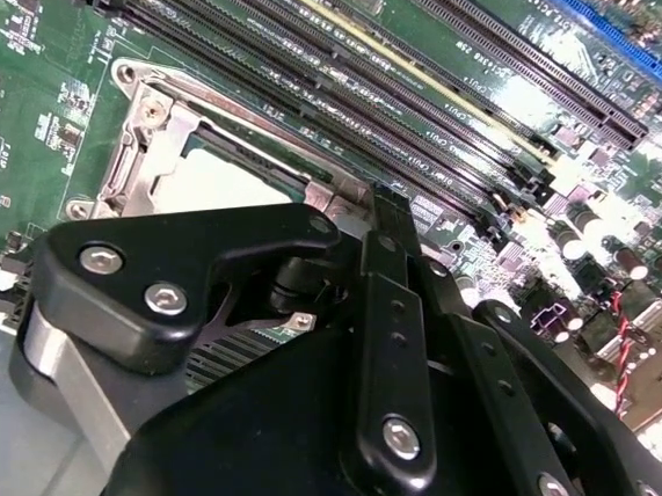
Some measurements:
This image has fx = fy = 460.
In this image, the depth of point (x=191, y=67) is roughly 142 mm.
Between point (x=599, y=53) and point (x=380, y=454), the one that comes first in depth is point (x=380, y=454).
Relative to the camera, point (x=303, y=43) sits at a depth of 135 mm.
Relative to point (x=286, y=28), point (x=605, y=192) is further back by 22 mm.
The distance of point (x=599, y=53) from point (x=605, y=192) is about 47 mm.
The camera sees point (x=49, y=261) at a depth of 70 mm.
